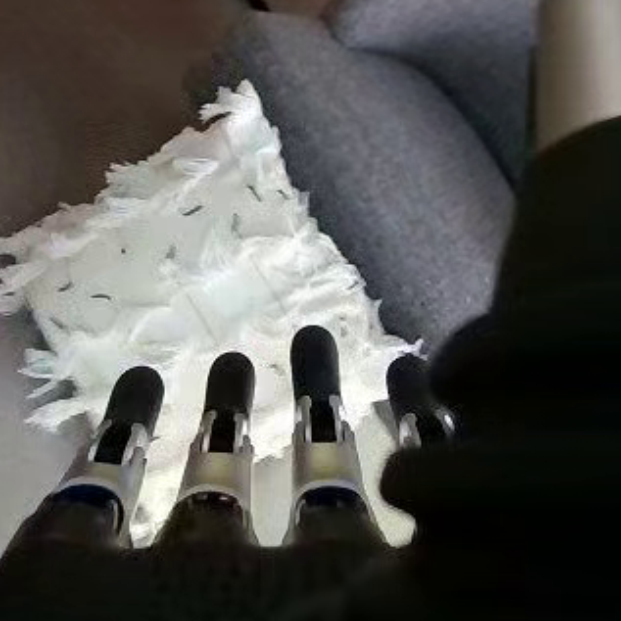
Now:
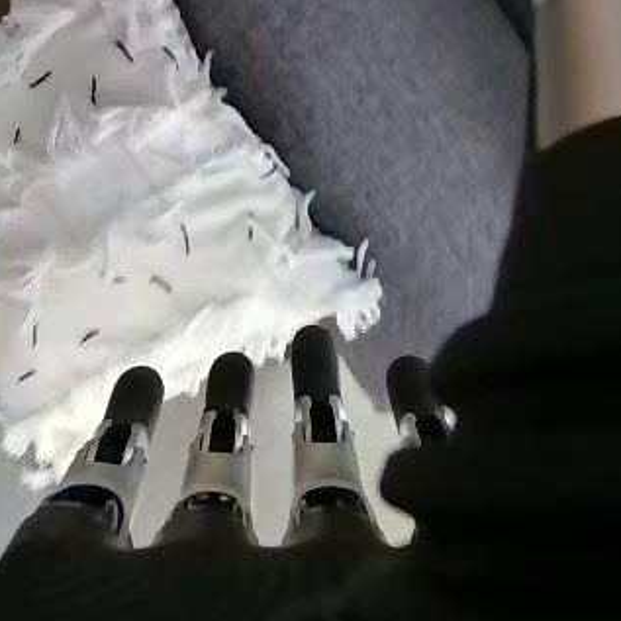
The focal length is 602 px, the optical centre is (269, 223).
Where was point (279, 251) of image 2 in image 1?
[363, 347]
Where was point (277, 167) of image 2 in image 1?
[358, 281]
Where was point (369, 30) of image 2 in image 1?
[413, 176]
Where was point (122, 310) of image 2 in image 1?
hidden
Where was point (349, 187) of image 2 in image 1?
[408, 298]
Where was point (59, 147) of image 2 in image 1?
[208, 263]
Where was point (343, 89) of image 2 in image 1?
[402, 223]
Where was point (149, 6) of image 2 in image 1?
[269, 159]
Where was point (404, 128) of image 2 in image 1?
[442, 253]
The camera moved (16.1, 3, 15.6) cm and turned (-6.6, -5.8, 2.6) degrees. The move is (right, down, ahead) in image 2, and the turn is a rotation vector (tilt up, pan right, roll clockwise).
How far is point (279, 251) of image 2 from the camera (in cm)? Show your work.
In image 1: (363, 347)
Lens distortion: small
Without the rotation = (363, 347) rotated by (6.6, 5.8, -2.6) degrees = (429, 272)
Shift in x = 429 - 279 = 150 px
Pixels from centre = 429 - 269 = 160 px
Depth = (focal length * move right - pixels from centre * move ahead) / shift = (602 * 16.1 - 160 * 15.6) / 150 = (9692.2 - 2496) / 150 = 7196.2 / 150 = 48.0 cm
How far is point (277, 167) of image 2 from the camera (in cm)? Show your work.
In image 1: (358, 281)
Lens distortion: small
Without the rotation = (358, 281) rotated by (6.6, 5.8, -2.6) degrees = (422, 206)
Shift in x = 422 - 277 = 145 px
Pixels from centre = 422 - 269 = 153 px
Depth = (focal length * move right - pixels from centre * move ahead) / shift = (602 * 16.1 - 153 * 15.6) / 145 = (9692.2 - 2386.8) / 145 = 7305.4 / 145 = 50.4 cm
